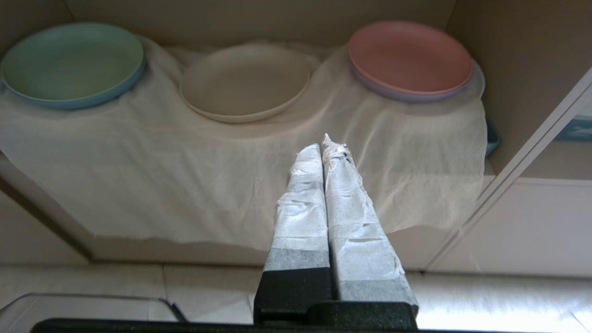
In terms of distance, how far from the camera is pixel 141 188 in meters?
0.479

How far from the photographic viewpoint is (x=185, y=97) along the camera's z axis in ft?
1.432

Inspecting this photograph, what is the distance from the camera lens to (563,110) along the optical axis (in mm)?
367

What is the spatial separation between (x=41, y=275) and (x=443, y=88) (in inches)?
39.21

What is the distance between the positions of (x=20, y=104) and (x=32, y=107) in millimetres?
20

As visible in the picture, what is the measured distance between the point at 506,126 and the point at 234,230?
1.525ft

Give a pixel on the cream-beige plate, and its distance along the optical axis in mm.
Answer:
(244, 82), 488 mm

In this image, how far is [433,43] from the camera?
1.717 feet

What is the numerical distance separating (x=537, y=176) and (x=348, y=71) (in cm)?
33.7

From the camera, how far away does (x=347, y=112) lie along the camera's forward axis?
0.437 meters

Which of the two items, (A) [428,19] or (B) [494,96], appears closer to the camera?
(B) [494,96]

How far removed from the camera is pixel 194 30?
24.87 inches

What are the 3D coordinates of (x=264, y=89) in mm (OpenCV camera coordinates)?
(-54, -124, 474)

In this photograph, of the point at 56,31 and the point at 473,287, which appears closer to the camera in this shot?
the point at 56,31

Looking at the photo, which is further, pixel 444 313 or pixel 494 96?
pixel 444 313

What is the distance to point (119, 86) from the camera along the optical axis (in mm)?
439

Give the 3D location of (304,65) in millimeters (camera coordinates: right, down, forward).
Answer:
(10, -172, 501)

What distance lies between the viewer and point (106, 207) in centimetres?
52.8
